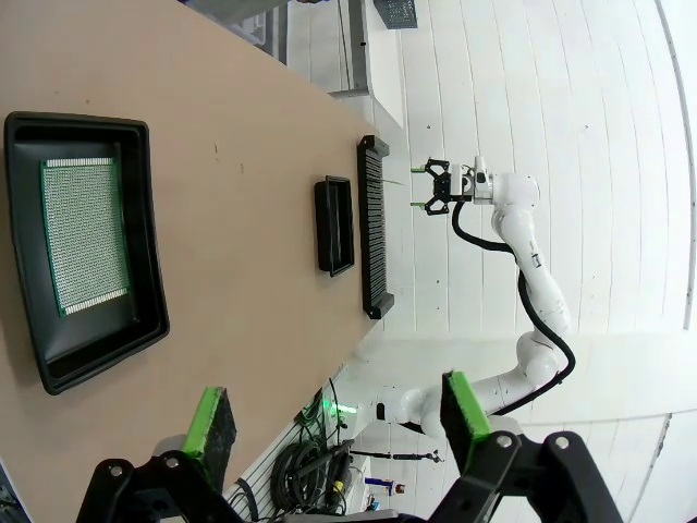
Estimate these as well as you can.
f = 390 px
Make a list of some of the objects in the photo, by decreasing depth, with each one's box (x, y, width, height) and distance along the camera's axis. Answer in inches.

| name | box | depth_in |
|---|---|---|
| black slotted rack | [357, 135, 37, 184] | 42.5 |
| coiled black cable | [270, 438, 56, 74] | 33.2 |
| small black tray | [315, 177, 40, 100] | 32.4 |
| green perforated circuit board | [41, 158, 89, 158] | 10.5 |
| black plastic tray | [4, 112, 165, 282] | 9.7 |

